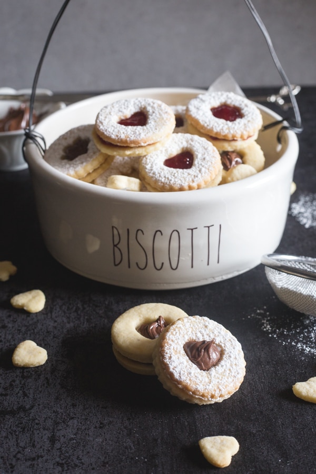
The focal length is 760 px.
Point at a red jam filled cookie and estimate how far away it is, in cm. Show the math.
Location: (181, 165)
Endpoints: (139, 172), (219, 158)
Size in the image = sqrt((219 - 139)**2 + (172 - 158)**2) = 81 px
True size ~ 5.6 cm
Depth = focal length * true size / size in the image = 760 * 5.6 / 81 = 52.5 cm
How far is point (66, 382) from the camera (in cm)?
47.4
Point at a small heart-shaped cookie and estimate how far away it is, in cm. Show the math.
Location: (219, 449)
Endpoints: (199, 448), (237, 451)
Size in the image = sqrt((237 - 199)**2 + (451 - 448)**2) = 38 px
True size ~ 2.2 cm
Depth = focal length * true size / size in the image = 760 * 2.2 / 38 = 44.0 cm
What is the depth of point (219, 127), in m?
0.544
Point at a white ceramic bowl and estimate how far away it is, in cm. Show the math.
Location: (161, 217)
Endpoints: (39, 208), (285, 217)
Size in the image = sqrt((285 - 39)**2 + (217 - 208)**2) = 246 px
True size ~ 17.1 cm
Depth = focal length * true size / size in the image = 760 * 17.1 / 246 = 52.8 cm
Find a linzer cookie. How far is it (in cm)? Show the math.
Location: (199, 360)
Endpoints: (160, 336), (239, 386)
Size in the image = sqrt((239 - 160)**2 + (386 - 336)**2) = 93 px
True size ~ 5.7 cm
Depth = focal length * true size / size in the image = 760 * 5.7 / 93 = 46.6 cm
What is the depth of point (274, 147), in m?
0.599
